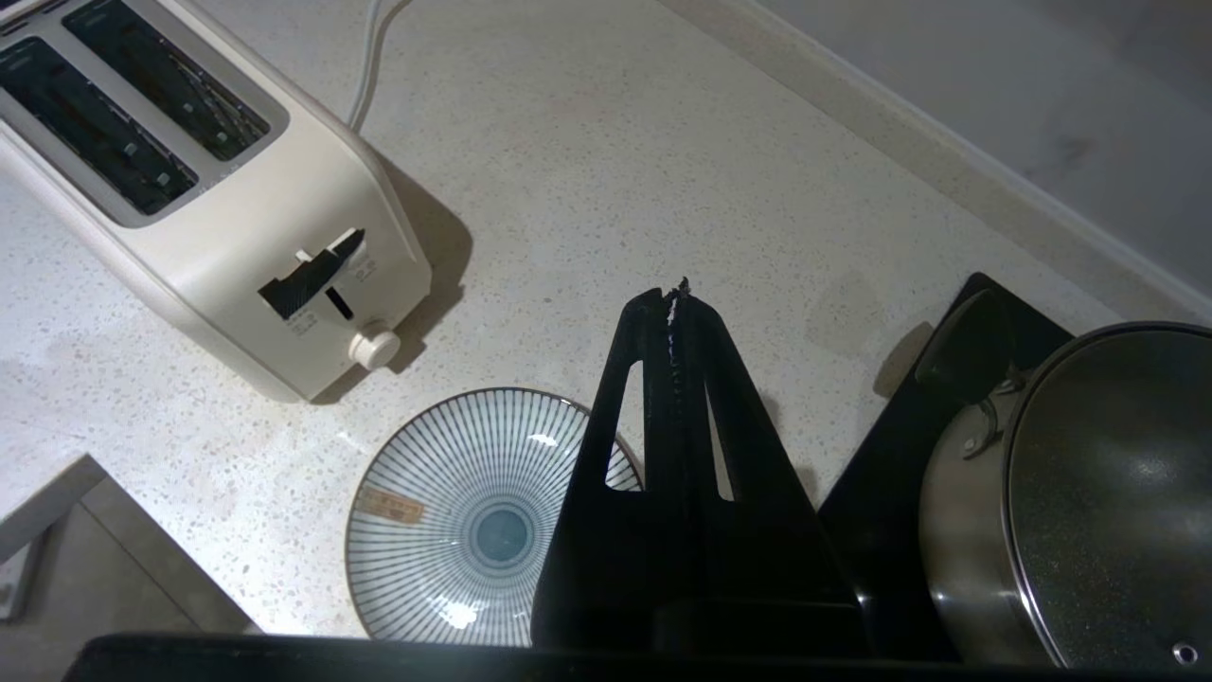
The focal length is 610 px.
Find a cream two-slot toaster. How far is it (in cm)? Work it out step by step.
Location: (204, 193)
Edges: (118, 278), (280, 74)
Size in the image = √((280 - 118)² + (278 - 74)²) = 260 px
True size ≈ 12.7 cm
Depth = focal length × true size / size in the image = 610 × 12.7 / 260 = 29.8 cm
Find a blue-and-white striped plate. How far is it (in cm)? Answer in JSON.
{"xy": [455, 520], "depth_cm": 38.9}
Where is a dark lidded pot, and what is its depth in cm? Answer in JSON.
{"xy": [1088, 493], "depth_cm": 37.1}
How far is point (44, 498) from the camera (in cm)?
38.4
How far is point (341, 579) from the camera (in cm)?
37.8
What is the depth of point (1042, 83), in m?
0.45
